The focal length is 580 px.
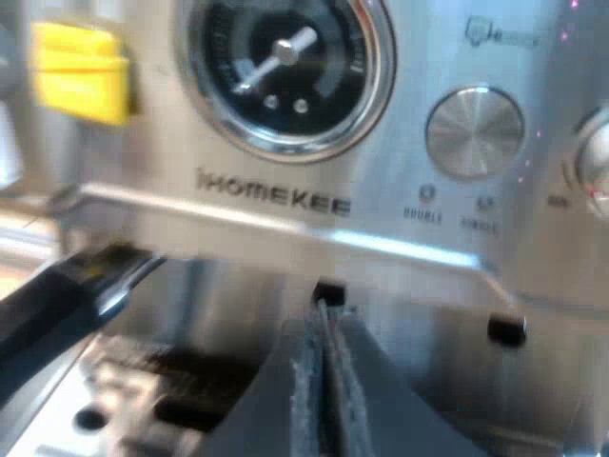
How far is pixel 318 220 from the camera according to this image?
0.509ft

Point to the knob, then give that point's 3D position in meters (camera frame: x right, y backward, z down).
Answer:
(474, 131), at (0.037, -0.133, -0.024)

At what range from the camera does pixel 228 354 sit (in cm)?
35.3

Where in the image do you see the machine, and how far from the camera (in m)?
(285, 205), 0.154 m

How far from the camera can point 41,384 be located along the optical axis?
1.097 ft

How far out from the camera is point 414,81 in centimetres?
13.0

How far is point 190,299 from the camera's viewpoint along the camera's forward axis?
0.333m

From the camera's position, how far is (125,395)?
0.329 meters

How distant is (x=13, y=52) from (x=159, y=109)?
3.9cm

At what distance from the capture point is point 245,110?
14.3 cm

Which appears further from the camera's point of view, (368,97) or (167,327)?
(167,327)

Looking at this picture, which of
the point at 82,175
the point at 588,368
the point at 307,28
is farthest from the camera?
the point at 588,368

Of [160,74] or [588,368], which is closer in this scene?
[160,74]

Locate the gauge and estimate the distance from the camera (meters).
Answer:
(285, 57), 0.133 meters

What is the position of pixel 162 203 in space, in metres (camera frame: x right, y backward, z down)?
(-0.041, -0.160, -0.010)

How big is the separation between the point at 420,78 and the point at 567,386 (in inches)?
9.40

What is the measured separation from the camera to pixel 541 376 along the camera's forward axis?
30.9 centimetres

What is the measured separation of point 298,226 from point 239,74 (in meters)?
0.042

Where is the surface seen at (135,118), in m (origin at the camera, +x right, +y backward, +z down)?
(-0.045, -0.148, -0.031)

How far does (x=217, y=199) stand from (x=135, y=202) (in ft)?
0.076
